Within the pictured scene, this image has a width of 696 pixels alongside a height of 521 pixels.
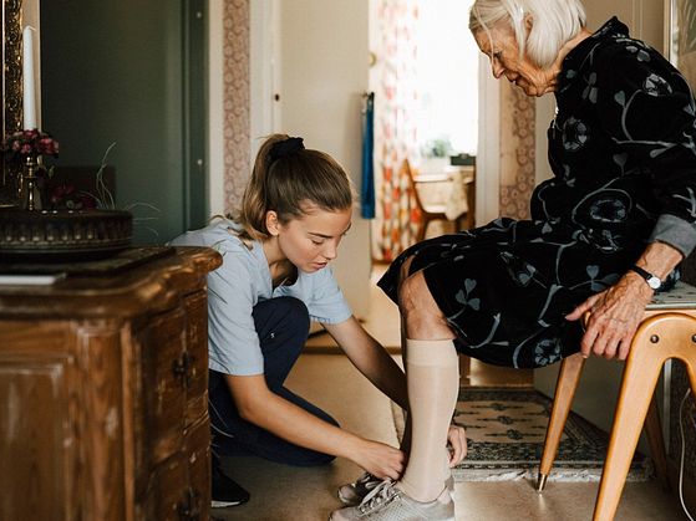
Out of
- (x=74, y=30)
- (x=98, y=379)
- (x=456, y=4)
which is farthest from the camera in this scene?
(x=456, y=4)

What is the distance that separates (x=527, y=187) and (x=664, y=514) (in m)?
2.12

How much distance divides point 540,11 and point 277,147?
2.00ft

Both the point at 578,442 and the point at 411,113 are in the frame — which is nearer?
the point at 578,442

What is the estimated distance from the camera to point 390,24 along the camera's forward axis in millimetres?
8601

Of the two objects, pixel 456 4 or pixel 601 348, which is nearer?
pixel 601 348

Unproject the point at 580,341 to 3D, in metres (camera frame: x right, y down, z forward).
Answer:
(0.44, 0.15, 1.68)

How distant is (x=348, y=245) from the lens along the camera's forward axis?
492 centimetres

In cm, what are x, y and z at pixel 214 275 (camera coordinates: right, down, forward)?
(-28, 3, 188)

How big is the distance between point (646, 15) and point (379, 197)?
623 centimetres

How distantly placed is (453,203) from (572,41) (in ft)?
18.4

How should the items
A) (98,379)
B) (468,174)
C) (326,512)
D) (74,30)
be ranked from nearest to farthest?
(98,379) → (326,512) → (74,30) → (468,174)

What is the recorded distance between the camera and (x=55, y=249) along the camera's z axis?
1.25m

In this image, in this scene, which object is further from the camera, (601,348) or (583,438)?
(583,438)

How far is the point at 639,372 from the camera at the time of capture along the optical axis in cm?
162

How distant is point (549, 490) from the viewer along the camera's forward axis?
2251mm

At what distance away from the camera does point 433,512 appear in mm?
1825

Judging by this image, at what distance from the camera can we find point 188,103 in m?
4.00

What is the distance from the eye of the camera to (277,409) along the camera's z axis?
1862 mm

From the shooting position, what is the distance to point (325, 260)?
6.43 ft

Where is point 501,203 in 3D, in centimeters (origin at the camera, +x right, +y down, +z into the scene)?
(68, -26, 400)

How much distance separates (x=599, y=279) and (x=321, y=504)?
2.84 feet

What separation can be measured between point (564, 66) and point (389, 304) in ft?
14.0
